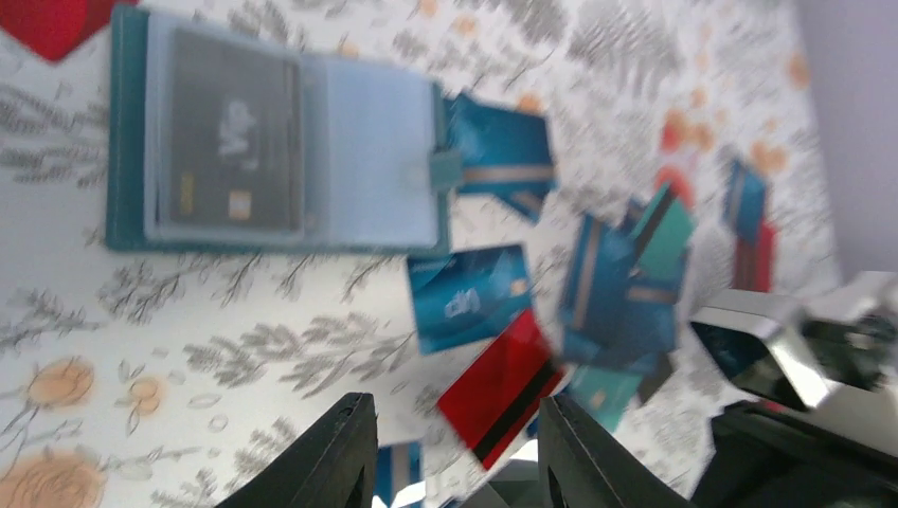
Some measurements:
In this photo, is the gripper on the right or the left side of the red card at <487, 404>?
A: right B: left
B

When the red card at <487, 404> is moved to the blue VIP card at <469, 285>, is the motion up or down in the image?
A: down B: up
B

